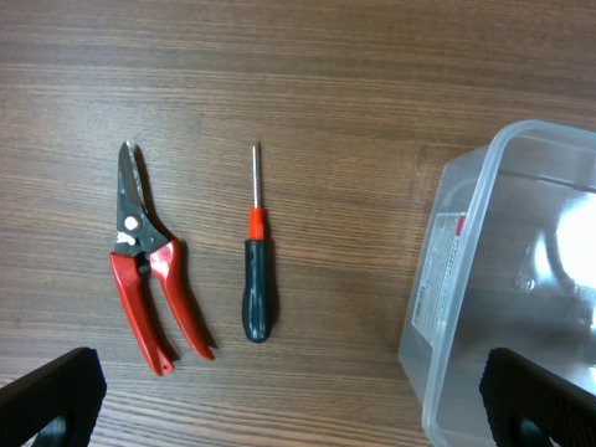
Q: please estimate depth for the red pliers seen at (144, 253)
Answer in a sentence.
A: Along the camera's viewing axis, the red pliers seen at (144, 253) is 0.297 m out.
Q: How far to the side of the end effector does the red pliers seen at (144, 253) lie? Answer in a sentence.
A: The horizontal offset in the image from the tool tip to the red pliers seen at (144, 253) is 0.112 m left.
